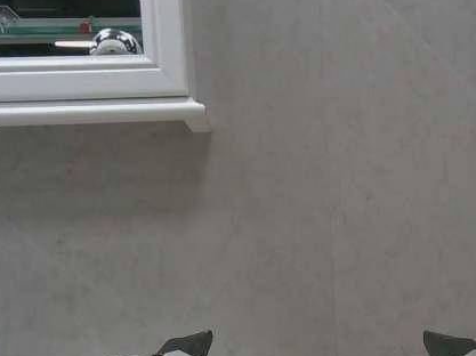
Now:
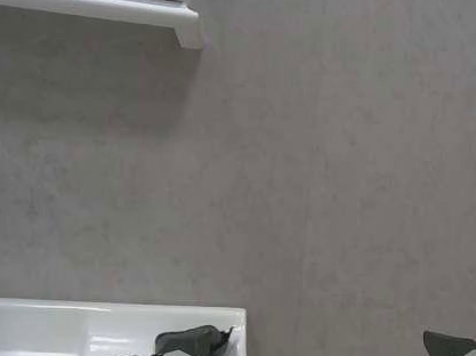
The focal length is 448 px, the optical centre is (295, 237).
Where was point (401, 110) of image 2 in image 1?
[410, 158]
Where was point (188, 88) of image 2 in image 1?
[203, 169]
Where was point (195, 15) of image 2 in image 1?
[202, 106]
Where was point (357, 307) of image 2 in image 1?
out of view
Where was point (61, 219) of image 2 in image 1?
[98, 309]
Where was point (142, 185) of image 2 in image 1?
[170, 266]
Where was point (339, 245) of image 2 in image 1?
[369, 298]
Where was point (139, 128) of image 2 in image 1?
[162, 213]
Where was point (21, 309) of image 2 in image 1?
out of view
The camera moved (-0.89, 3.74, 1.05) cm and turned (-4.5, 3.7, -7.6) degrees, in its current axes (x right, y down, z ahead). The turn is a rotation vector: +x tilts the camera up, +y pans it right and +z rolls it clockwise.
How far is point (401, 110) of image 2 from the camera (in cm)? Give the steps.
In image 1: (410, 158)
Lens distortion: small
Corrected for the turn = (410, 158) rotated by (4.5, -3.7, 7.6) degrees = (393, 137)
Shift in y = 137 - 110 = 27 px
Pixels from centre = 137 - 237 = -100 px
Depth = (focal length * move down - pixels from centre * move ahead) / shift = (448 * 3.74 - (-100) * 1.05) / 27 = (1675.52 - (-105)) / 27 = 1780.52 / 27 = 65.9 cm
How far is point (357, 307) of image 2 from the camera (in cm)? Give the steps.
In image 1: out of view, so can't triangulate
Depth by eye ≈ 69.8 cm
